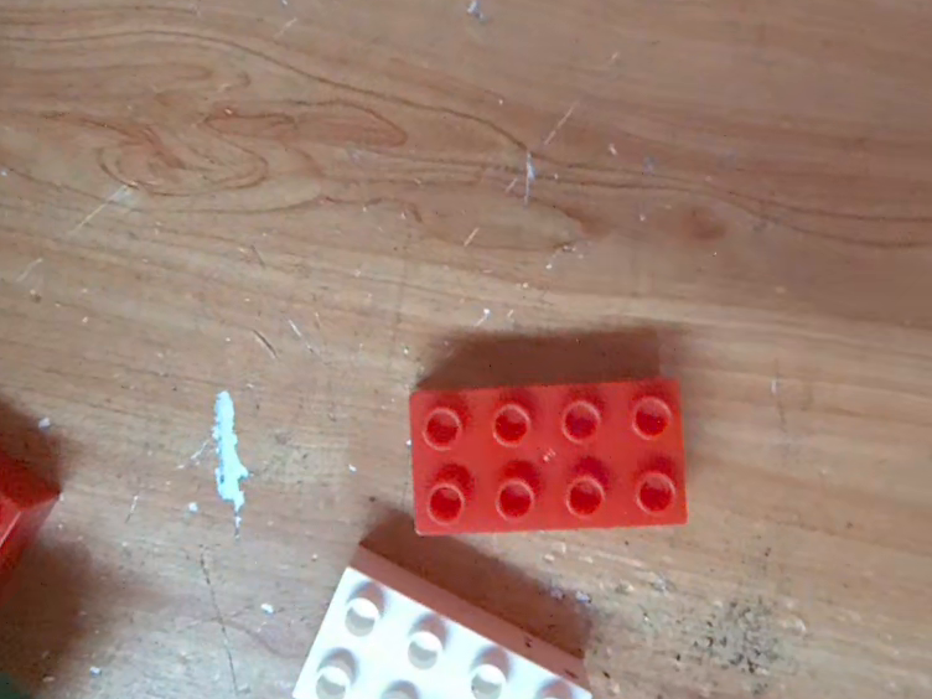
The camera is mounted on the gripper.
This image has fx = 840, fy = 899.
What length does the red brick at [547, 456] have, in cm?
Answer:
6.5
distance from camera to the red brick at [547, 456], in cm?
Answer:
19.7
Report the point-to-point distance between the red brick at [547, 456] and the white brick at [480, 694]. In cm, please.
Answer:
5.3
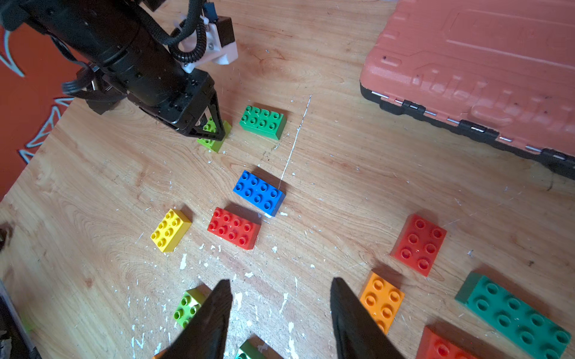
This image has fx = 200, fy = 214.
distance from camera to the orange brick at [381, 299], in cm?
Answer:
19.8
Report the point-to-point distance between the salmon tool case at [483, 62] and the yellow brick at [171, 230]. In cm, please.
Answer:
40.6
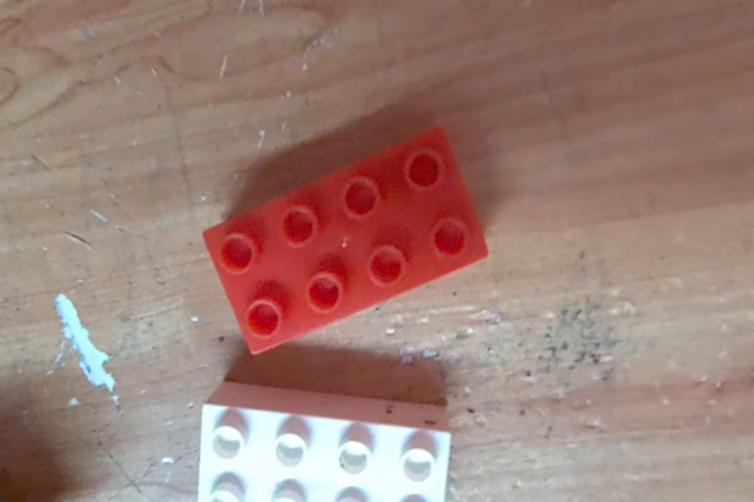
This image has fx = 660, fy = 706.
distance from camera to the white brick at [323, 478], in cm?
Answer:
17.1
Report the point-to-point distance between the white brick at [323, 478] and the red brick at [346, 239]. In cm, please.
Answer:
5.8
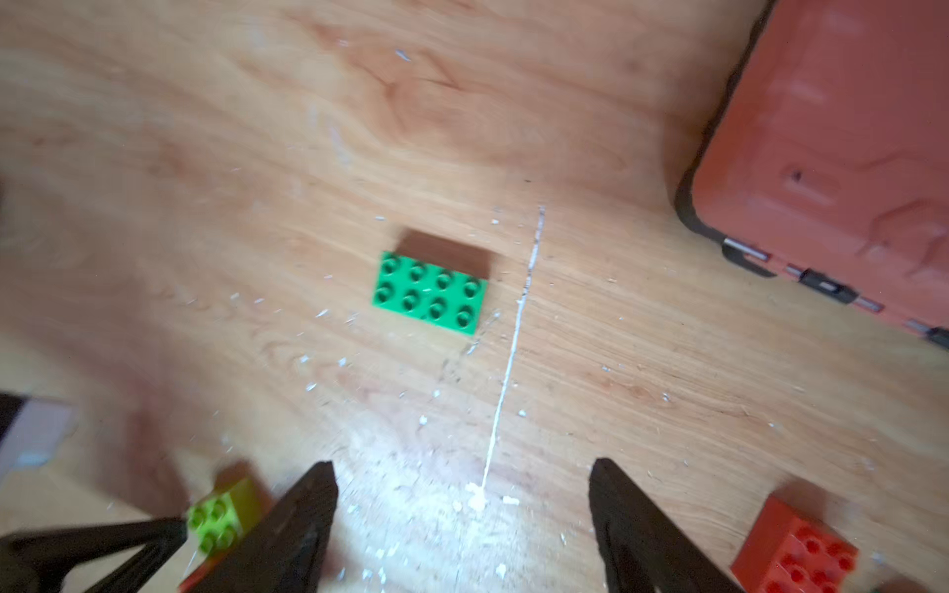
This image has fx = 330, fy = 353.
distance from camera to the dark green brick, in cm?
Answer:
19.1
